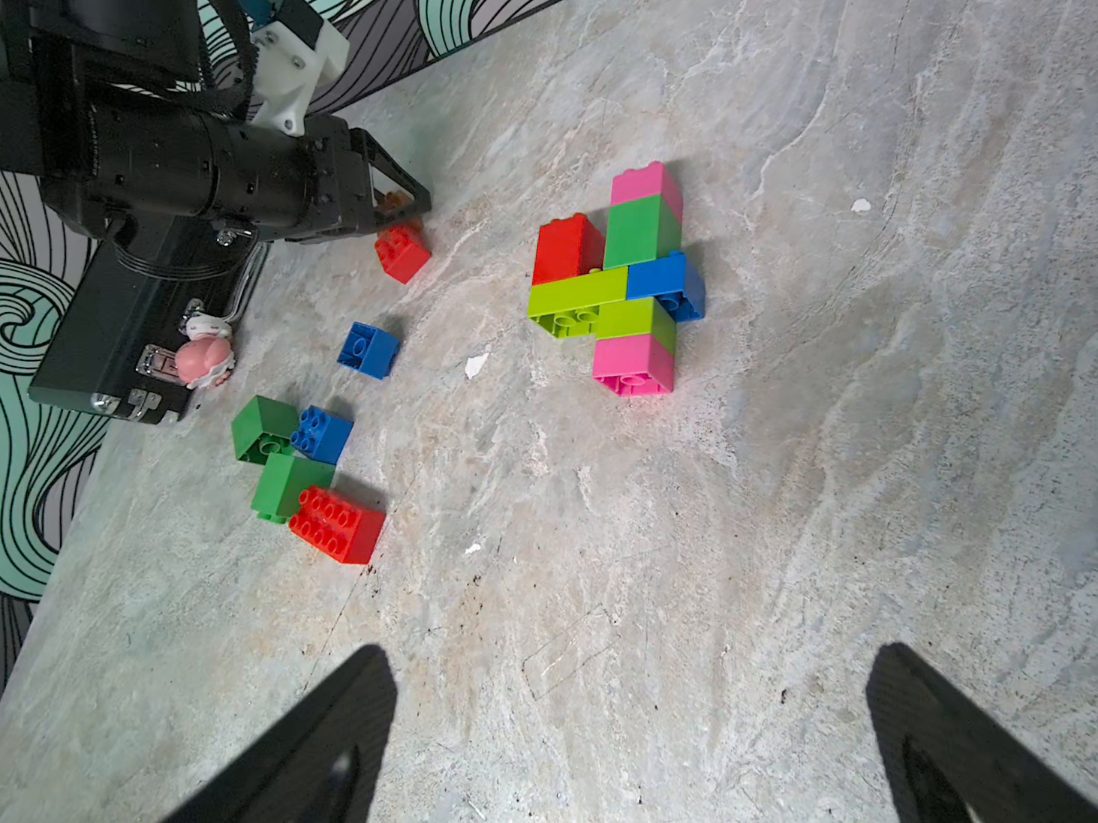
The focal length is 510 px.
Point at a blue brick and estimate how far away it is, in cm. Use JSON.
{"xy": [668, 279], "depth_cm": 26.0}
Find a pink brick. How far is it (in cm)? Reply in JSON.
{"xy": [633, 369], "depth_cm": 25.4}
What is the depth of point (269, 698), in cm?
32.5
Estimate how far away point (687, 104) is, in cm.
33.7
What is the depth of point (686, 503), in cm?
25.0
